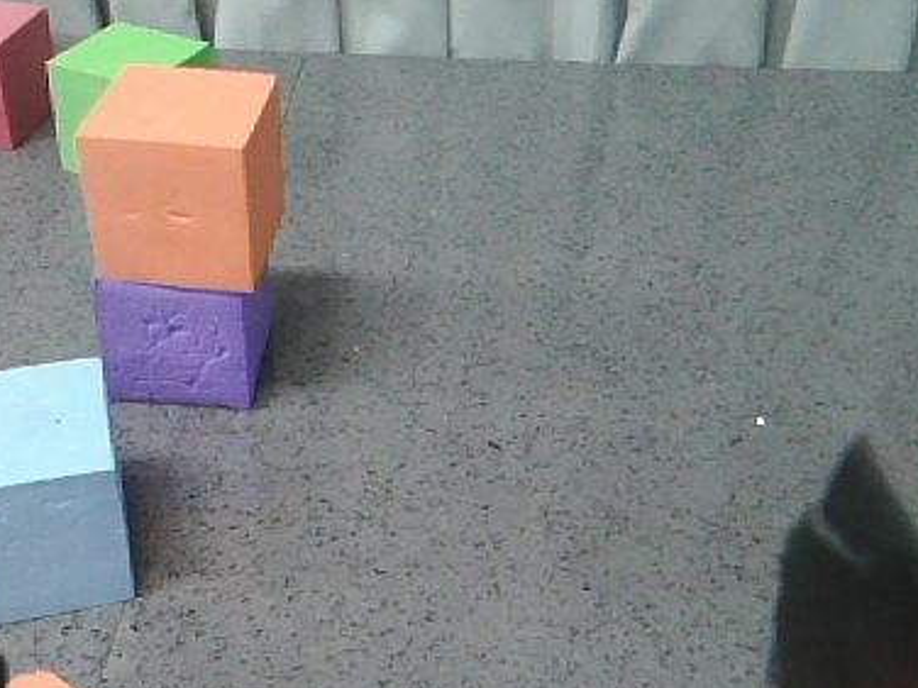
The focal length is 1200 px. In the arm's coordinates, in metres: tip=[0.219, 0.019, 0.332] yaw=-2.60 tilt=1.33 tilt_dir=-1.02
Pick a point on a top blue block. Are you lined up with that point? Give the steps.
Top blue block: pixel (1, 428)
Going straight down, the gripper lands: below the image
Gap right in the image ≈ -0.125 m
Gap up in the image ≈ 0.220 m
Image right, in the arm's axes = (cos(yaw), sin(yaw)) = (cos(-2.60), sin(-2.60)) = (-0.857, -0.516)
Image up, in the arm's axes = (-sin(yaw), cos(yaw)) = (0.516, -0.857)
Move = gap right × image right + gap up × image up = -0.125 × (-0.857, -0.516) + 0.220 × (0.516, -0.857) = (0.221, -0.124) m
Goal = tip + move = (0.219, 0.019) + (0.221, -0.124) = (0.440, -0.105) m
Length of the move = √(0.221² + (-0.124)²) = 0.253 m
Lined up (within 0.02 m)? 0.253 ≥ 0.02, so no
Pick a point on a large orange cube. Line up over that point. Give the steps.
Large orange cube: pixel (179, 145)
Going straight down, the gripper lands: below the image
Gap right in the image ≈ -0.069 m
Gap up in the image ≈ 0.297 m
Image right, in the arm's axes = (cos(yaw), sin(yaw)) = (cos(-2.60), sin(-2.60)) = (-0.857, -0.516)
Image up, in the arm's axes = (-sin(yaw), cos(yaw)) = (0.516, -0.857)
Move = gap right × image right + gap up × image up = -0.069 × (-0.857, -0.516) + 0.297 × (0.516, -0.857) = (0.212, -0.219) m
Goal = tip + move = (0.219, 0.019) + (0.212, -0.219) = (0.431, -0.200) m
Length of the move = √(0.212² + (-0.219)²) = 0.305 m
Already lined up (within 0.02 m)? 0.305 ≥ 0.02, so no
